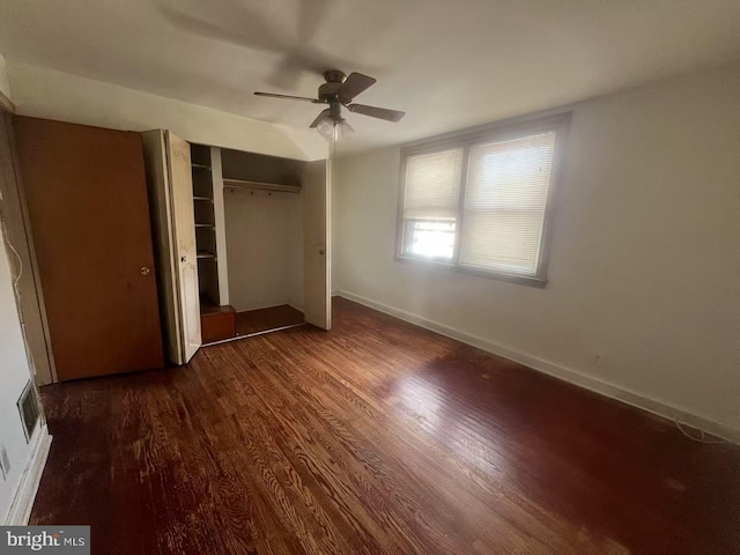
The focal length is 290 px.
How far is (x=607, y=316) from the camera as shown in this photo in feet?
8.05

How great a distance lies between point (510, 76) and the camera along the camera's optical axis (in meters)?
2.11

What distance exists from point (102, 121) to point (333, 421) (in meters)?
3.12

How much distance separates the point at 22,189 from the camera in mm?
2152

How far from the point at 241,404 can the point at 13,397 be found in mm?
1176

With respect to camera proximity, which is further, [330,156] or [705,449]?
[330,156]

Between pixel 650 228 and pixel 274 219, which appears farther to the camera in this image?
pixel 274 219

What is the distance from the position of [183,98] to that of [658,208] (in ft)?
13.4

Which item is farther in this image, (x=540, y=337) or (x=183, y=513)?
(x=540, y=337)

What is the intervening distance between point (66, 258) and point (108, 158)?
0.84 m

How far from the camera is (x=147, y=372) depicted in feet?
8.71

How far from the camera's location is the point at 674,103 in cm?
204

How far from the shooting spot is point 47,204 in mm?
2188

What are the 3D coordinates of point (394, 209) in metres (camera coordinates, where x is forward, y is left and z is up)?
(4.25, -0.36, 0.98)

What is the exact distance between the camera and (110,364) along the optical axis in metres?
2.55

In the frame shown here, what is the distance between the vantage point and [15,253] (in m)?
2.00

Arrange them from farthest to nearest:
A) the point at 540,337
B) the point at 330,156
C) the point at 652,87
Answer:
the point at 330,156 → the point at 540,337 → the point at 652,87

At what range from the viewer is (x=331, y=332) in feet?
12.2

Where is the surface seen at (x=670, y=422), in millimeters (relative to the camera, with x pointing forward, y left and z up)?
(2168, -2219, -1073)

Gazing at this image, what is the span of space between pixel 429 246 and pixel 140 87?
3317 millimetres

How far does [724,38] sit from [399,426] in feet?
9.70

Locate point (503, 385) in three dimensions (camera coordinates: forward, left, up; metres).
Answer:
(2.62, -1.19, -0.97)

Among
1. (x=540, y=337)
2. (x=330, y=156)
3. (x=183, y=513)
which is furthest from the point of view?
(x=330, y=156)
